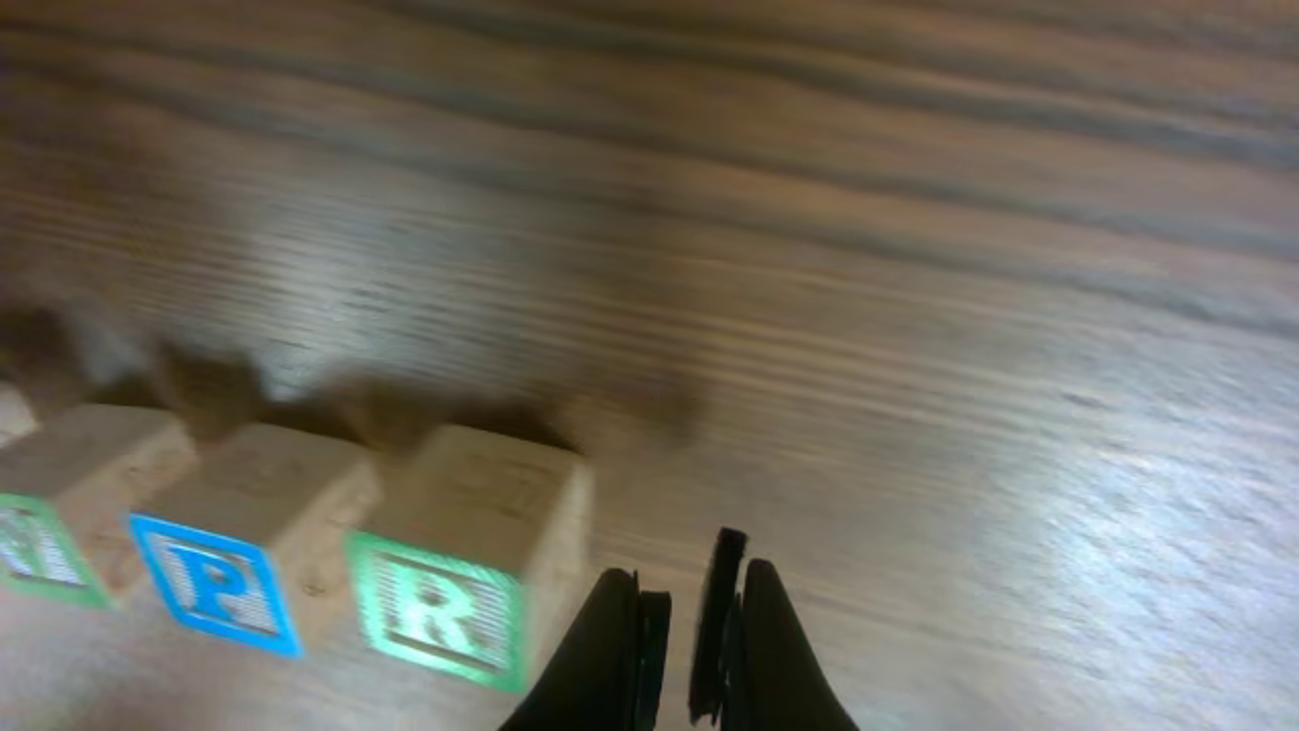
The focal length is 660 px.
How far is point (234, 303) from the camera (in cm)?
12.6
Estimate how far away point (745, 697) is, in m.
0.06
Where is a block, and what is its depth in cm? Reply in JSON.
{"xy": [467, 551], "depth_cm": 10.1}
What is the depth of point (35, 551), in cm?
13.1
